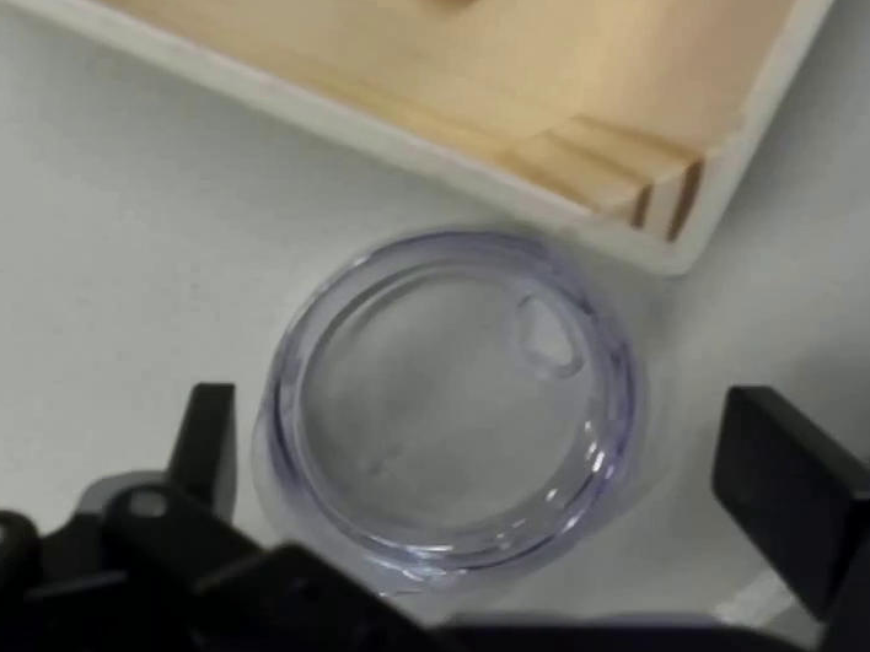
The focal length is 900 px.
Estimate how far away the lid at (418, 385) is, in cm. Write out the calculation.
Real size ≈ 8.0 cm
Endpoints: (307, 302), (587, 512)
Apparent size = √((587 − 307)² + (512 − 302)²) = 350 px
Distance = focal length × real size ÷ apparent size = 900 × 8.0 ÷ 350 = 20.6 cm
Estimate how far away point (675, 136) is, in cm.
13.4
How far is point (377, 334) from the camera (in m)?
0.192
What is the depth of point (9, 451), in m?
0.196
